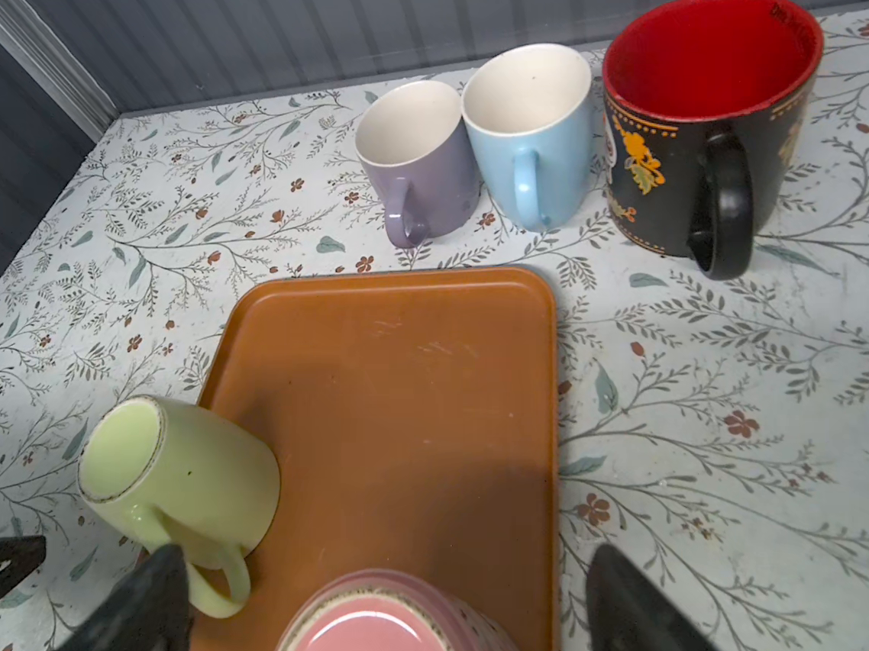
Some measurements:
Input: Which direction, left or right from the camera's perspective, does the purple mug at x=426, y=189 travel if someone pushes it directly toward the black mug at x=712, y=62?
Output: Right.
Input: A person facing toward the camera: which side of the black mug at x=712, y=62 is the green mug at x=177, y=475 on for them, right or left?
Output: Right.
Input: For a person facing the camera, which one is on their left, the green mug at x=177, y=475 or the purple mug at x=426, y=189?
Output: The purple mug.
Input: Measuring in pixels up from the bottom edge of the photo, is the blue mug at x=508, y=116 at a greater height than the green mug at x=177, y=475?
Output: Yes.
